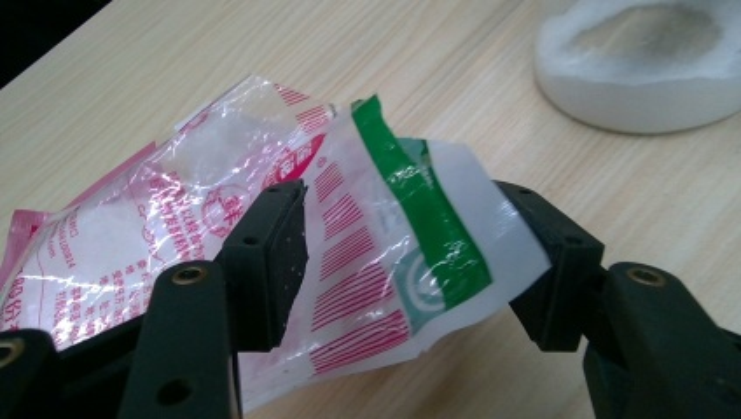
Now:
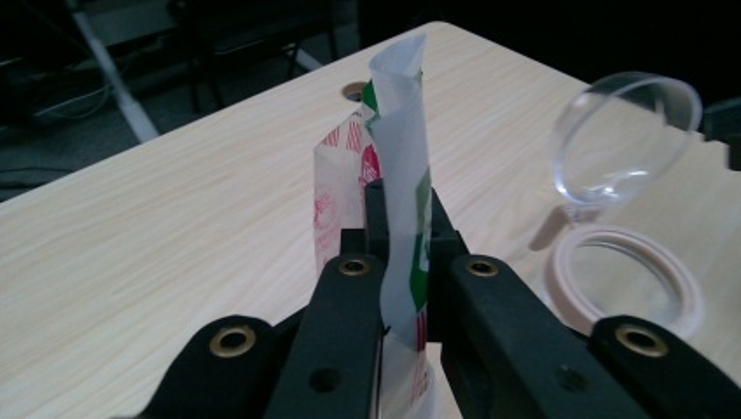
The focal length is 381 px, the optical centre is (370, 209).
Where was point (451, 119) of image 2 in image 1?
out of view
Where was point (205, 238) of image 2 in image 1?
[129, 88]
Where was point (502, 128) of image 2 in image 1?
out of view
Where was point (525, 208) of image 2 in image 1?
out of view
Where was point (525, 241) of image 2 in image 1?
out of view
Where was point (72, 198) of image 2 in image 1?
[18, 93]
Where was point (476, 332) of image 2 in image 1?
on the gripper
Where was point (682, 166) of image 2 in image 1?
out of view
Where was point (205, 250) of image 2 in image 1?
[128, 101]
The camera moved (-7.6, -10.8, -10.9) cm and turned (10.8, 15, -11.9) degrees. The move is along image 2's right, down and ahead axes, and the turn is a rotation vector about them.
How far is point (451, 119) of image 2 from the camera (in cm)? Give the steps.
Same point in image 1: out of view, so can't triangulate
Depth by eye ≈ 46.6 cm
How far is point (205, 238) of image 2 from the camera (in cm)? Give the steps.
Same point in image 1: (129, 88)
Lens distortion: small
Corrected for the turn = (129, 88) rotated by (-10.8, -15, 11.9) degrees = (11, 81)
Disparity in x = 11 − 205 = -194 px
Pixels from centre = 11 − 370 = -359 px
Depth = (focal length × move right − pixels from centre × move ahead) / disparity = (381 × (-7.6) − (-359) × (-10.9)) / (-194) = (-2895.6 − 3913.1) / (-194) = -6808.7 / (-194) = 35.1 cm
